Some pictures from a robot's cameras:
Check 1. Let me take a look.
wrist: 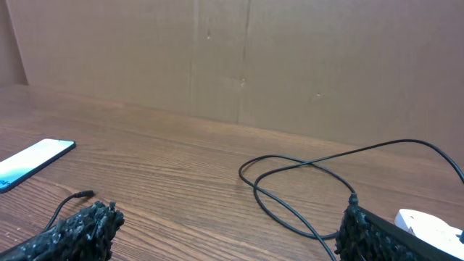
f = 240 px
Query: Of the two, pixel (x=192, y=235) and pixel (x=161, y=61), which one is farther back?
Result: pixel (x=161, y=61)
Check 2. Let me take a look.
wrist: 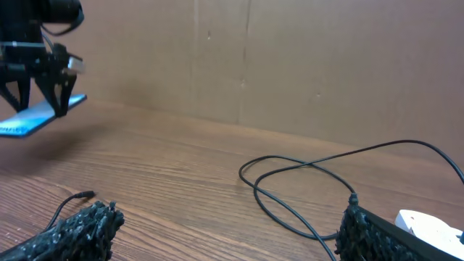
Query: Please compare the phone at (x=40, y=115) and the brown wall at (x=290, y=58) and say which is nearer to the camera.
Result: the phone
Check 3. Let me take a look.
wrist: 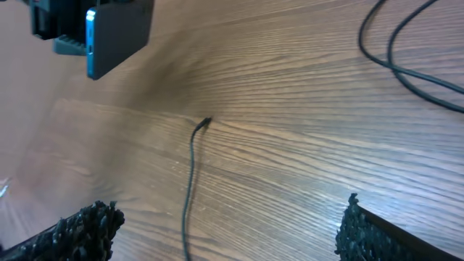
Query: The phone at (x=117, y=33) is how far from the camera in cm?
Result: 26.5 cm
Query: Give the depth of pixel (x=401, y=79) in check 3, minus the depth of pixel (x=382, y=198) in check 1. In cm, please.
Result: -14.8 cm
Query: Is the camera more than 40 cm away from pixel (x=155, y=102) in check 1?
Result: yes
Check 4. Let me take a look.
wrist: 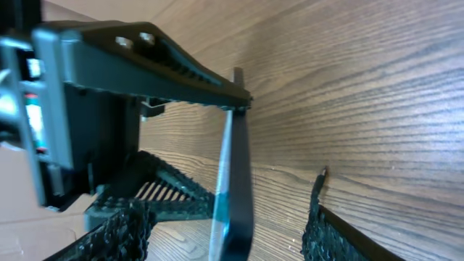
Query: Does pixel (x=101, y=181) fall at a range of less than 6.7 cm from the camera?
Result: no
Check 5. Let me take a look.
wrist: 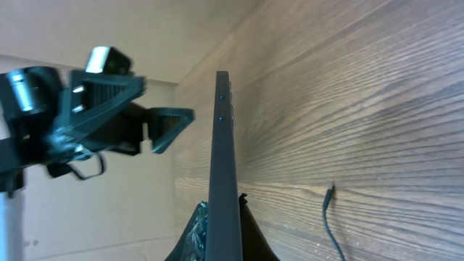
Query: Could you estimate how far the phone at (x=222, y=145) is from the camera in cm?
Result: 9.9 cm
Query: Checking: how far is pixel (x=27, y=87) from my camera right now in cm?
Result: 28.6 cm
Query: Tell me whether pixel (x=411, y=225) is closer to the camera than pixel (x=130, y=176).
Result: yes
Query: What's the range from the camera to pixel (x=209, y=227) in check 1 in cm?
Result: 32.7 cm
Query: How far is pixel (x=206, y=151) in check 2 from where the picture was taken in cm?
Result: 51.6 cm
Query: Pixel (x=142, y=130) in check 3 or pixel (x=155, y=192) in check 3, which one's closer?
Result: pixel (x=155, y=192) in check 3
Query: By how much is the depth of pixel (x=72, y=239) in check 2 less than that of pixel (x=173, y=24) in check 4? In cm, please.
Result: 51.7 cm
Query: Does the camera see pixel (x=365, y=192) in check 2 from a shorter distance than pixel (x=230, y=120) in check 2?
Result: yes
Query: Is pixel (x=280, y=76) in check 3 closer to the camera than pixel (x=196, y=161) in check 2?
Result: yes
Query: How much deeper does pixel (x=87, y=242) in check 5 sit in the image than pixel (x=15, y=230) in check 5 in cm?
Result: 49.7 cm
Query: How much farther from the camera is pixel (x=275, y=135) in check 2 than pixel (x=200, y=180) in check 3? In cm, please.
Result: 26.2 cm
